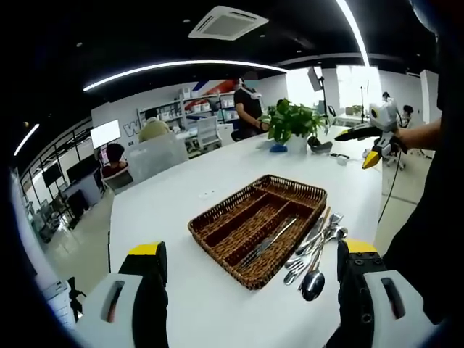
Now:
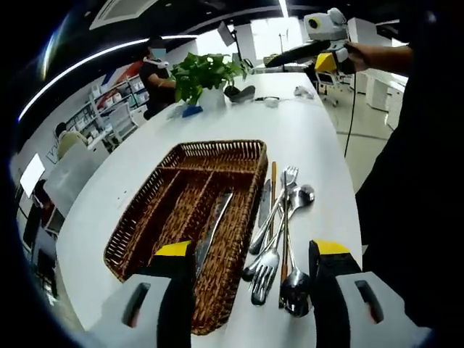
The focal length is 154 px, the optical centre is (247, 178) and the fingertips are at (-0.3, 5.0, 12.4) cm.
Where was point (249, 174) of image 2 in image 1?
[311, 208]
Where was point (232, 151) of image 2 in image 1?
[304, 191]
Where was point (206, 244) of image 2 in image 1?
[270, 241]
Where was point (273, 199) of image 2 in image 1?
[321, 228]
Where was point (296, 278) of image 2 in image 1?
[316, 275]
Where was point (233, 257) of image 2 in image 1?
[284, 252]
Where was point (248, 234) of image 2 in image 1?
[298, 243]
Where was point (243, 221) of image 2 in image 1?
[297, 235]
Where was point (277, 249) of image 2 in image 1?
[312, 255]
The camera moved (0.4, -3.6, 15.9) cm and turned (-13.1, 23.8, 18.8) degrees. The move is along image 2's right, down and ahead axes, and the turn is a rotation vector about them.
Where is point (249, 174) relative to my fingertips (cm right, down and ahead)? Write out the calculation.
Match in image 1: (311, 208)
Lens distortion: too large to triangulate
Estimated depth ≈ 25.9 cm
Right of the camera ≈ 0.5 cm
Down from the camera ≈ -0.7 cm
Offset = (right, down, depth) - fingertips = (0.5, -0.7, 25.9) - (-0.3, 5.0, 12.4) = (0.8, -5.7, 13.5) cm
Between the fingers? no
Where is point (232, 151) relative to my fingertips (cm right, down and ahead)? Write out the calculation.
Match in image 1: (304, 191)
Lens distortion: small
With the camera's turn undone = (304, 191) rotated by (13.1, -23.8, -18.8) degrees = (234, 148)
Disparity in y = 148 - 151 = -3 px, too small to triangulate
Estimated depth ≈ 35.7 cm
Right of the camera = (x - centre x) × depth / focal length = (232 - 247) × 35.7 / 154 = -3.5 cm
Down from the camera = (y - centre y) × depth / focal length = (151 - 178) × 35.7 / 154 = -6.3 cm
Offset = (right, down, depth) - fingertips = (-3.5, -6.3, 35.7) - (-0.3, 5.0, 12.4) = (-3.2, -11.3, 23.3) cm
Between the fingers? no
